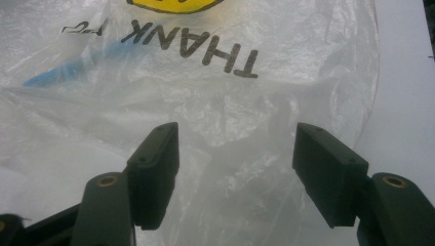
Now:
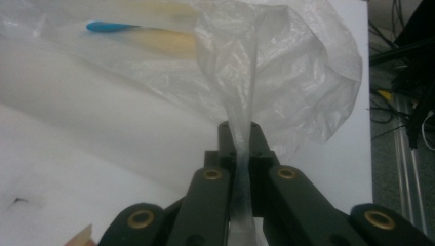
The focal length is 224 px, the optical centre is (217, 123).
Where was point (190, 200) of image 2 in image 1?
on the gripper
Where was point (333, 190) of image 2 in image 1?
[399, 169]
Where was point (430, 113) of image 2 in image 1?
out of view
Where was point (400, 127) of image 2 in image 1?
out of view
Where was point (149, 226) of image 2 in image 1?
on the gripper
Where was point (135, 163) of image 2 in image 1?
hidden
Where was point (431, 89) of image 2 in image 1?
out of view
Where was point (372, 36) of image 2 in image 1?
out of view
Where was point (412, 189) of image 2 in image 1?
out of view
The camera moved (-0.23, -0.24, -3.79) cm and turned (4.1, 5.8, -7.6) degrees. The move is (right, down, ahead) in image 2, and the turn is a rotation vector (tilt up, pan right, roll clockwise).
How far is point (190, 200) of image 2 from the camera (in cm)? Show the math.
Match in image 1: it moves with the camera, so can't triangulate
Estimated depth ≈ 6.0 cm
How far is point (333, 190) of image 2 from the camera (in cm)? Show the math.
Match in image 1: (399, 169)
Lens distortion: small
With the camera's turn undone = (399, 169) rotated by (-4.1, -5.8, 7.6) degrees = (359, 203)
Disparity in x = 359 − 333 = 26 px
Pixels from centre = 359 − 217 = 142 px
Depth = (focal length × move right − pixels from centre × move ahead) / disparity = (224 × (-0.23) − 142 × (-3.79)) / 26 = (-51.52 − (-538.18)) / 26 = 486.66 / 26 = 18.7 cm
